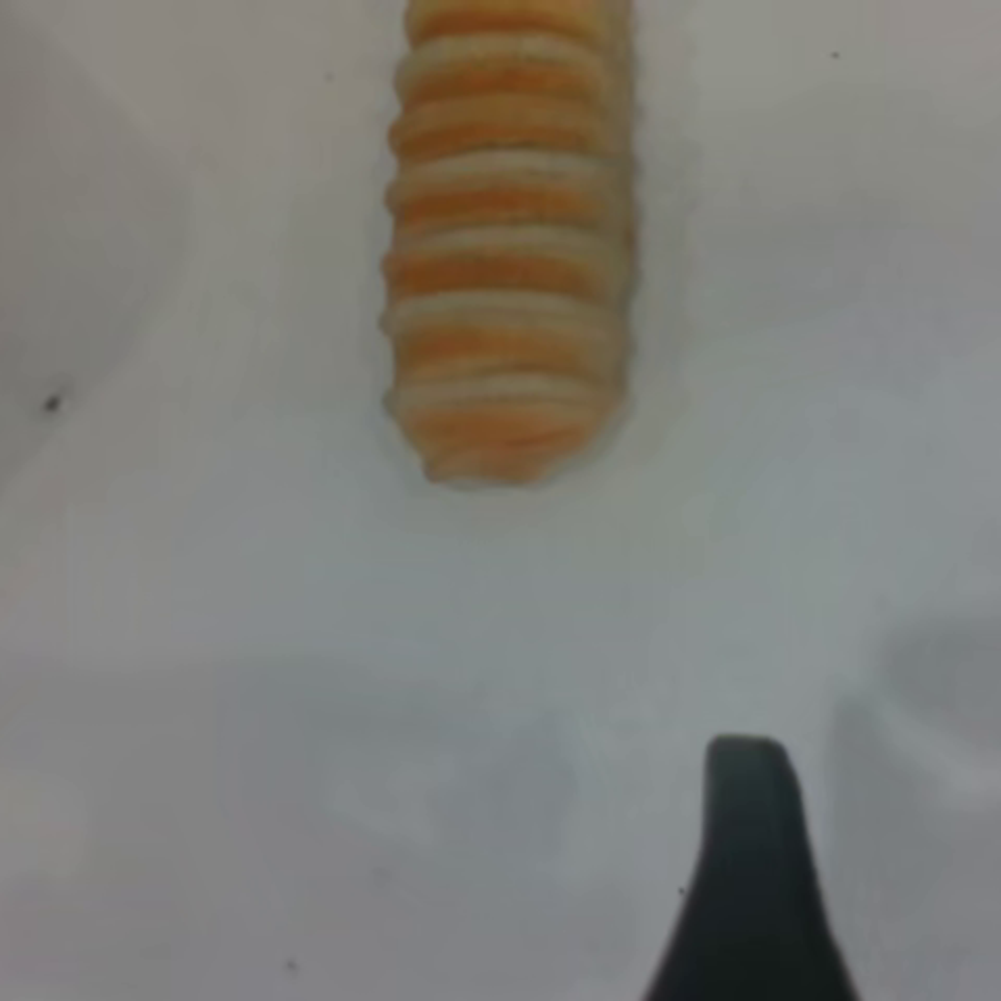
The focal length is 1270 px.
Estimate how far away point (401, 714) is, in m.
0.335
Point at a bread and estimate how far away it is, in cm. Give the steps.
Position in the image: (509, 238)
Edge pixels: (391, 241), (637, 241)
Span in pixels = 637 - 391 = 246 px
Real span ≈ 6.3 cm
Distance = focal length * real span / span in pixels = 1270 * 6.3 / 246 = 32.5 cm
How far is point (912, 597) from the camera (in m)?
0.315
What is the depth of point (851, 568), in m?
0.319
